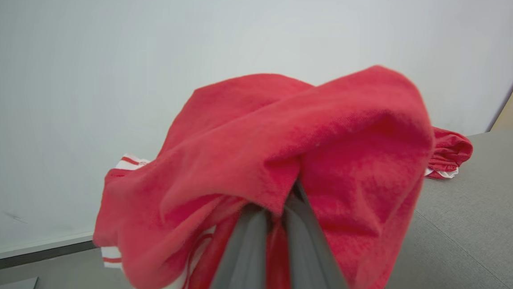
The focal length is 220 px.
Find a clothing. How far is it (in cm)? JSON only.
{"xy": [452, 148], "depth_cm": 51.5}
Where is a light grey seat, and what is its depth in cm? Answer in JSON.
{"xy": [476, 256], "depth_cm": 38.8}
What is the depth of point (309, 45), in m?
0.63
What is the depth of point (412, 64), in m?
0.83
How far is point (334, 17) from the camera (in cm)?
61.9
